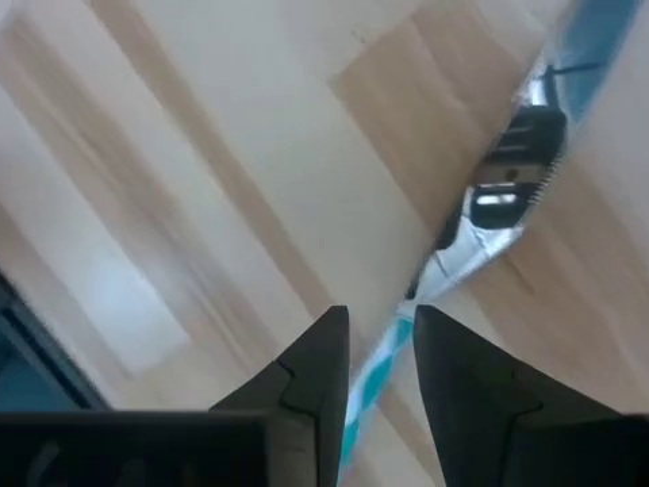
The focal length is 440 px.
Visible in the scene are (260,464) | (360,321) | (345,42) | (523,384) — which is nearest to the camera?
(260,464)

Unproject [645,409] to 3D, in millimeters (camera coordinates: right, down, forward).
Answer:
(87, 45, 115)

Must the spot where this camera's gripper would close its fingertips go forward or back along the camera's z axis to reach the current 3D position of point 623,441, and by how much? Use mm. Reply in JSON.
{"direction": "back", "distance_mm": 71}

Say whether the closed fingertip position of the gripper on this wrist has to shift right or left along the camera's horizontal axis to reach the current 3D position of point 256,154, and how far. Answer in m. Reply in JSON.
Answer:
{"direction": "left", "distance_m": 0.033}

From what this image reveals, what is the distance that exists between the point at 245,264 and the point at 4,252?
3.88 inches

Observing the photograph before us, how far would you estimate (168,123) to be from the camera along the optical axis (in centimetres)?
13.0

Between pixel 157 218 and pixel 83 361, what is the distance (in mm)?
74

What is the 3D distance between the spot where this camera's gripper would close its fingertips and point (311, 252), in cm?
3.2

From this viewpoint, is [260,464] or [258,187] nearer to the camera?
[260,464]

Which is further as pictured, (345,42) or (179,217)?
(179,217)

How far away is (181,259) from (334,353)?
8.3 cm

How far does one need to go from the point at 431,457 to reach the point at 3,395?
0.18 metres

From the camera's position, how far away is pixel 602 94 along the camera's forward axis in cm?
9.6

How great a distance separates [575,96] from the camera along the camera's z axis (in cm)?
9.8

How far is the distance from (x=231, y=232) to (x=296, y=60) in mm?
53

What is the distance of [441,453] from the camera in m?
0.09

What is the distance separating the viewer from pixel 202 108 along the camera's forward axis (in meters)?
0.13

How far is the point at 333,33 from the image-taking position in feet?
0.36

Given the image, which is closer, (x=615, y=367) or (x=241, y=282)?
(x=615, y=367)

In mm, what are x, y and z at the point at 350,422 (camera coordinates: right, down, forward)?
(9, 59, 144)

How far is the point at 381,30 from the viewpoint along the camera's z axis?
106mm

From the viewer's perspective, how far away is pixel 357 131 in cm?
11.5

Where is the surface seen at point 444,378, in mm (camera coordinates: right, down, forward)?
(23, 25, 82)

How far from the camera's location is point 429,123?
0.11m

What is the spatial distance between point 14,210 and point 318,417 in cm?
15.1

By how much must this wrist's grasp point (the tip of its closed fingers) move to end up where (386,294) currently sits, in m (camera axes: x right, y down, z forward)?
(0.004, -0.004, 0.018)

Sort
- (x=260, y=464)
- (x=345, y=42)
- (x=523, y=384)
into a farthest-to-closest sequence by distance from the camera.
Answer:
(x=345, y=42), (x=523, y=384), (x=260, y=464)
